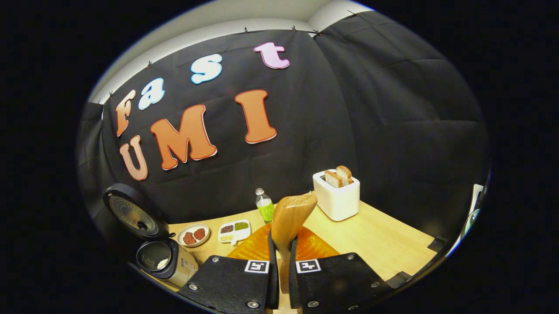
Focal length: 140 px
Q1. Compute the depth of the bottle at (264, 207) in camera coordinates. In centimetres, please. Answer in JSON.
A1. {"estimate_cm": 48.9}

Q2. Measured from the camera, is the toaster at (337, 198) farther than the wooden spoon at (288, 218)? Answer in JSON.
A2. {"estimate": true}

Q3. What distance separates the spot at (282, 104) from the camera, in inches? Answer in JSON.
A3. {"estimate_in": 27.7}

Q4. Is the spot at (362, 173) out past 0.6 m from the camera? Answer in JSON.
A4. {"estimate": true}

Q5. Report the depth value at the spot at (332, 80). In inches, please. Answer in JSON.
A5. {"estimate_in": 28.9}

